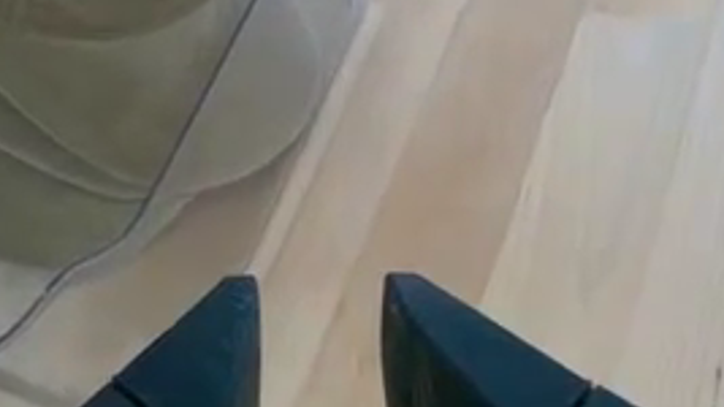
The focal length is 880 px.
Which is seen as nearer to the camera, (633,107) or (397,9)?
(633,107)

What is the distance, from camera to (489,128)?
34.8 centimetres

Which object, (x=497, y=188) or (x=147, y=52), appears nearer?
(x=147, y=52)

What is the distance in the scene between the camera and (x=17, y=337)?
0.35 m

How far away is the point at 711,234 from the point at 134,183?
205 millimetres

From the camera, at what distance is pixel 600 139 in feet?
1.09

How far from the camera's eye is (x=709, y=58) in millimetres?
340

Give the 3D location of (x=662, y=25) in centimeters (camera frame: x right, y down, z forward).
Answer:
(11.2, -6.8, 35.2)

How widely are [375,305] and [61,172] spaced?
0.425 ft

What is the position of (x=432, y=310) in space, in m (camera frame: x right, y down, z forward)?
(0.007, 0.011, 0.097)

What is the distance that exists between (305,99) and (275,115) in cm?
1.5

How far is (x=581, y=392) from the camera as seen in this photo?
0.08 m

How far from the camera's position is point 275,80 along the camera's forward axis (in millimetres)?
388

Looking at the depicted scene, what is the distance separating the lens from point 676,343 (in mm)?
290

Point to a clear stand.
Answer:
(283, 28)

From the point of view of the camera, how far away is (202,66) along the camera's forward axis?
30.7cm

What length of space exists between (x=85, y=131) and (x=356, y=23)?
142 millimetres

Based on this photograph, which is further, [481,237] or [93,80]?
[481,237]
